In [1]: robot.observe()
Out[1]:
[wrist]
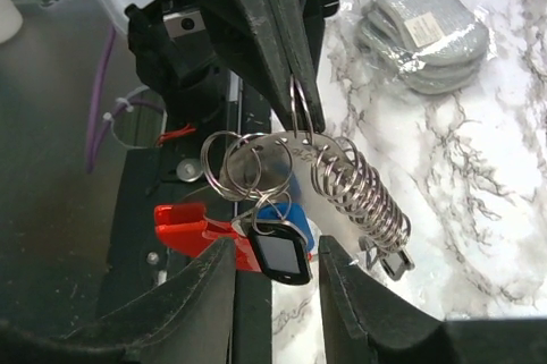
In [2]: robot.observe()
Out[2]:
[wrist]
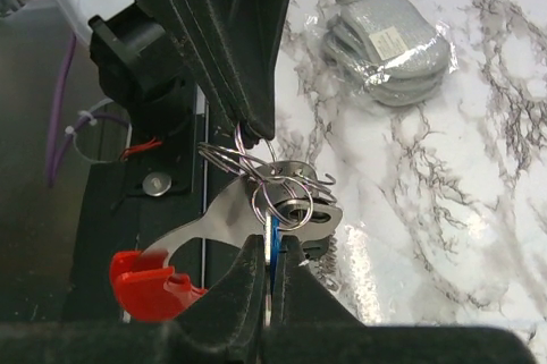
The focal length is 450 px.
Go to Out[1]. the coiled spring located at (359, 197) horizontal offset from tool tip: 1.1 inches right
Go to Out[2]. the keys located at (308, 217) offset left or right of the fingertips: 0.4 inches right
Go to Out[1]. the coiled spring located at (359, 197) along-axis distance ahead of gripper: 0.6 inches
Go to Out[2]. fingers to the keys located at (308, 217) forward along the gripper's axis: 0.3 inches
